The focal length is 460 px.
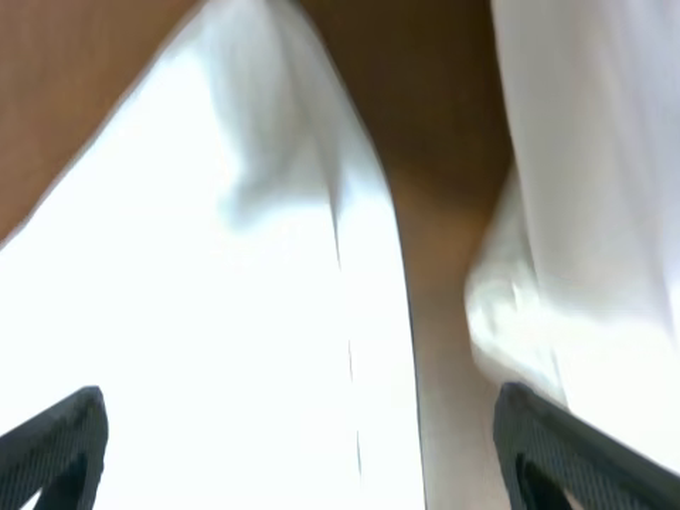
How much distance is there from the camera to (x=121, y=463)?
7.40 inches

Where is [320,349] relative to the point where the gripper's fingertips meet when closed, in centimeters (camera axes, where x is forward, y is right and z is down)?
(6.9, 0.2, -0.1)

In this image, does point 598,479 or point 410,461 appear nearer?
point 598,479

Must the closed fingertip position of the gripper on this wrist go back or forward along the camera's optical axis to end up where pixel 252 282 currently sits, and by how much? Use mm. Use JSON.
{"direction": "forward", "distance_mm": 69}

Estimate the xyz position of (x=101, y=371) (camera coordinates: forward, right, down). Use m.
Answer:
(0.181, -0.099, 0.048)

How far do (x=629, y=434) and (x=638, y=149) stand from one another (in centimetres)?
8.3

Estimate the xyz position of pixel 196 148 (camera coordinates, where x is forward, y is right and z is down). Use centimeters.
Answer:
(15.7, -5.1, -3.8)

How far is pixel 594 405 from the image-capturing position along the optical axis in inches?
5.67

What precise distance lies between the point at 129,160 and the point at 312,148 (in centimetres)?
6.9

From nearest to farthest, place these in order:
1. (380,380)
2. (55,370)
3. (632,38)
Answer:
(632,38)
(380,380)
(55,370)

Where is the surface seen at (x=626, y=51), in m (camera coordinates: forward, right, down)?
(0.129, 0.076, -0.054)

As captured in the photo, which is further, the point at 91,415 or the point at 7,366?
the point at 7,366

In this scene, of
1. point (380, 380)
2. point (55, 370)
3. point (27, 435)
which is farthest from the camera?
point (55, 370)

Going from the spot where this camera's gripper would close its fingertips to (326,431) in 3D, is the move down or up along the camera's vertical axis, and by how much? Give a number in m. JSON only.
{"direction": "down", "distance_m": 0.030}

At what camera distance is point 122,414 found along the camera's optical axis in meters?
0.18

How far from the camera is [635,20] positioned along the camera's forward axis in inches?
5.01

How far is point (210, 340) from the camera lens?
170 millimetres

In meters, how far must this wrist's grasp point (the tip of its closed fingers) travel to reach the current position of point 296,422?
0.08

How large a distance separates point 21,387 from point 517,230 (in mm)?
210

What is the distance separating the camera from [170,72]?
0.15 metres

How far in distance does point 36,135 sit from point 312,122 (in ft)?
0.36

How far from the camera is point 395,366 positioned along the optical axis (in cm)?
16.1

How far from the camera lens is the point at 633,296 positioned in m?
0.14

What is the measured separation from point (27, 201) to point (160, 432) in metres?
0.11

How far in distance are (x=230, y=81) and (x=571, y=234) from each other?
116mm

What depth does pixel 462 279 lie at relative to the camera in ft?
0.50

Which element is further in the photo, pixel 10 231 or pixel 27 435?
pixel 10 231
